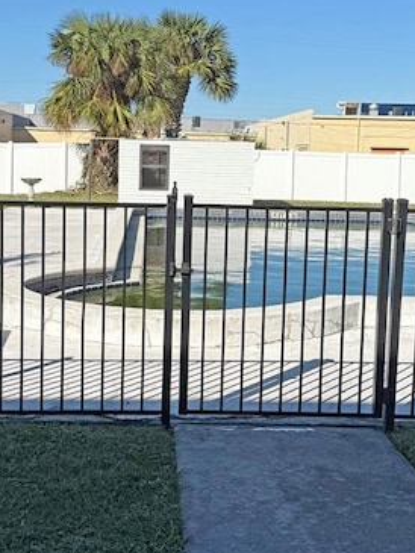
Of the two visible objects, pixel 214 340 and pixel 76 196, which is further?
pixel 76 196

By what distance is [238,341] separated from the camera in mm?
7141

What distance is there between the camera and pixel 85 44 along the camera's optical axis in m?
23.7

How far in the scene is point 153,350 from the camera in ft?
23.6

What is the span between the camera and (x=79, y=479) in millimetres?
3583

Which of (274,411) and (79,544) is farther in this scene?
(274,411)

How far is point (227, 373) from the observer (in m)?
6.36

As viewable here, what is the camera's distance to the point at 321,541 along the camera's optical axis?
3.09m

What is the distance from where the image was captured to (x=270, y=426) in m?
4.52

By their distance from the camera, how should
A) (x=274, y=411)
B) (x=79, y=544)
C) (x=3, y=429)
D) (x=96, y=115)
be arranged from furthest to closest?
(x=96, y=115) → (x=274, y=411) → (x=3, y=429) → (x=79, y=544)

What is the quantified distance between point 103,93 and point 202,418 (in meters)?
20.6

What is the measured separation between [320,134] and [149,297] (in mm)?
37631

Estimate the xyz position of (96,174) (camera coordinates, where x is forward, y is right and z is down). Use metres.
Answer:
(23.93, -3.32, -3.04)

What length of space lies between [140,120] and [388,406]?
20770 mm

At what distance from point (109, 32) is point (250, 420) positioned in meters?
21.0

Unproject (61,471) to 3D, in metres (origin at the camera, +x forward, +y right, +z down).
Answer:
(3.68, -0.66, 0.88)

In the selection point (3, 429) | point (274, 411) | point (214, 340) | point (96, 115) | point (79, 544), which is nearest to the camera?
point (79, 544)

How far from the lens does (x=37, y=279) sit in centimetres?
927

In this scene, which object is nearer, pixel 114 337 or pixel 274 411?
pixel 274 411

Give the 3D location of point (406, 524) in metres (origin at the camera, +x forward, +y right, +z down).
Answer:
(3.26, 0.79, 0.99)

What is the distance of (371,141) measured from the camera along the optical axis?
146ft

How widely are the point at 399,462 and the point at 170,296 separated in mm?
1453

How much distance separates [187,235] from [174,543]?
5.78 feet
